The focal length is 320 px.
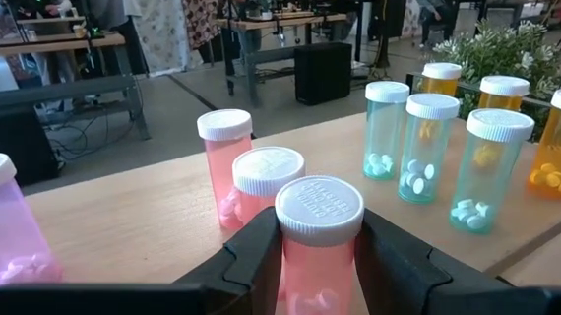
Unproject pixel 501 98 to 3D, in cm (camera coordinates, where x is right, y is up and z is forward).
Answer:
(14.0, 3.7, 19.6)

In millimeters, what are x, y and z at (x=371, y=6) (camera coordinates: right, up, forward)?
(1255, 2077, 4376)

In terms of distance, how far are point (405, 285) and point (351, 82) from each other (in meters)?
4.17

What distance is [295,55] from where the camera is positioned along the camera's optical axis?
3350 mm

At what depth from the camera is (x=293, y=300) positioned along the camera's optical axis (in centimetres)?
10.9

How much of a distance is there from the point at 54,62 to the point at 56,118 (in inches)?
27.92

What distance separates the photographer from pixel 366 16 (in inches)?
175.76

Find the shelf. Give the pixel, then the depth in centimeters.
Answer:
(163,219), 19.1 centimeters

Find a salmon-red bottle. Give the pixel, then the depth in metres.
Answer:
(319, 245), 0.089 metres

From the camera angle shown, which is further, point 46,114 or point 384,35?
point 384,35

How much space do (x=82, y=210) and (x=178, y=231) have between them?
7.1 cm

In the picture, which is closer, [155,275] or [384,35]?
[155,275]

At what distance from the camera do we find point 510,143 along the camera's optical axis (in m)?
0.14

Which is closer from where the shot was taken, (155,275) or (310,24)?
(155,275)

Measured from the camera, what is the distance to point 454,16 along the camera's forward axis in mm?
5022

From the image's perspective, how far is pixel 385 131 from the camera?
0.20 m

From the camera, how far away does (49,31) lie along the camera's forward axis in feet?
7.95

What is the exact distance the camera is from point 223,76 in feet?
15.14

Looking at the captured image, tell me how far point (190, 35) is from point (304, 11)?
2.05m
